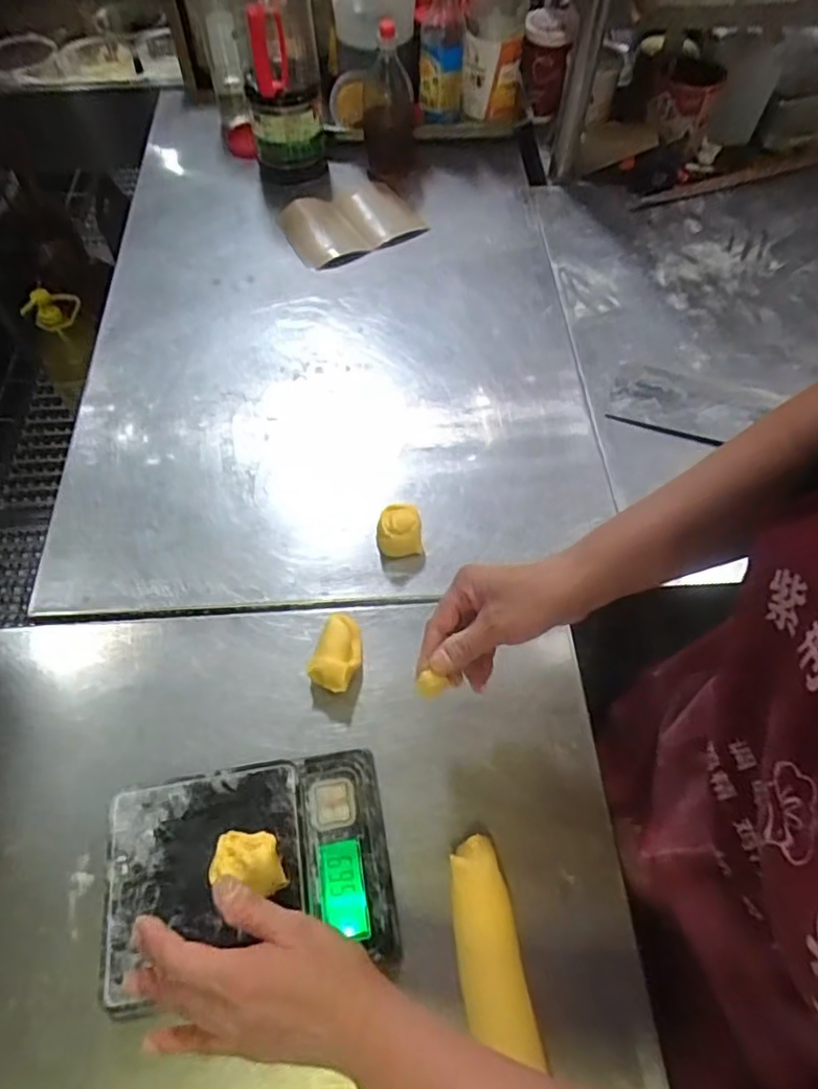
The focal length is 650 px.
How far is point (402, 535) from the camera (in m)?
0.627
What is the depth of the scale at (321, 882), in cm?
49.3
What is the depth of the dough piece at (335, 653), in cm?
58.7
